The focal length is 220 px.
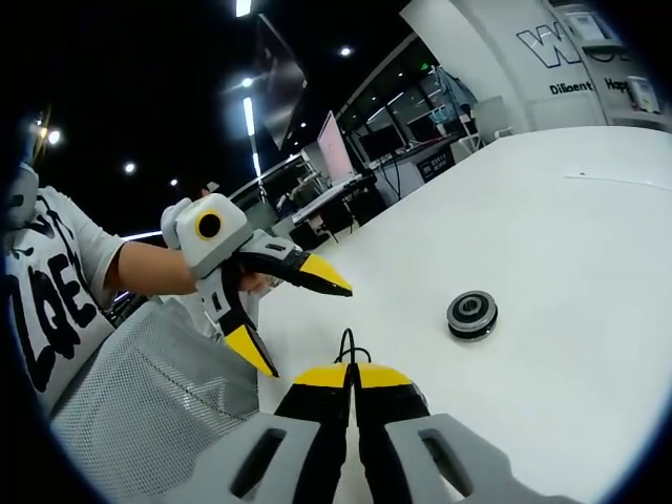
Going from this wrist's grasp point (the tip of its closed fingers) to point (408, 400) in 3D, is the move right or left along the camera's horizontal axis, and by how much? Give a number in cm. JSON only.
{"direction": "right", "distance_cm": 1.8}

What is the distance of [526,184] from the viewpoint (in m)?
0.288

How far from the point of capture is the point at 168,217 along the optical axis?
0.171m

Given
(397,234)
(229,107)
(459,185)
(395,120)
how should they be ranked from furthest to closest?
(395,120) → (229,107) → (459,185) → (397,234)

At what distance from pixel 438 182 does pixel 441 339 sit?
545 mm

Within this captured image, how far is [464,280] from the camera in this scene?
20.9 centimetres

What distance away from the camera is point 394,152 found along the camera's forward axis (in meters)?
2.558

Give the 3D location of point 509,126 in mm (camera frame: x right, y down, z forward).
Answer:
(1543, -1237, 1389)

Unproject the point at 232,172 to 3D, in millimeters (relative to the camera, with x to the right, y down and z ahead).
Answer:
(-2612, -1952, 4368)

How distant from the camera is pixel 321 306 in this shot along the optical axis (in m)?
0.332

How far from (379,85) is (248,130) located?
2576mm

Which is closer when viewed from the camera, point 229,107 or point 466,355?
point 466,355

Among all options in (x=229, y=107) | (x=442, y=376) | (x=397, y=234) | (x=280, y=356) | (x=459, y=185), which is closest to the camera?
(x=442, y=376)

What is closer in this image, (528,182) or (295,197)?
(528,182)

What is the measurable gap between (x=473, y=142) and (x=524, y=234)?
2289 mm

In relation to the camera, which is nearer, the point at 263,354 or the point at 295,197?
the point at 263,354

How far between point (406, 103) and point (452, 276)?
418.7 centimetres

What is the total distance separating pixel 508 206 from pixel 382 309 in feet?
0.828

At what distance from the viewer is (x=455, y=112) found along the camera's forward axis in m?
1.785

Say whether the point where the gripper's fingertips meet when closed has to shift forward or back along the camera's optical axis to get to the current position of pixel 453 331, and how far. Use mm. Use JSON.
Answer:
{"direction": "forward", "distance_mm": 32}

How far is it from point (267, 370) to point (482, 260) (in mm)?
235

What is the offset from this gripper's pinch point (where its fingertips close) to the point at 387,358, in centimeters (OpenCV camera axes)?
(3.3, 2.8, 5.5)

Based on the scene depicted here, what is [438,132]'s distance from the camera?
2240 mm

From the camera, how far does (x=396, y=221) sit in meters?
0.487

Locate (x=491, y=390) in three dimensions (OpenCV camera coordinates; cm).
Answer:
(9.4, 8.6, 10.1)

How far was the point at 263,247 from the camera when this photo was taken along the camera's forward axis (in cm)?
20.9

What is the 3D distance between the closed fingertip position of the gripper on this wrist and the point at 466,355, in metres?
0.088
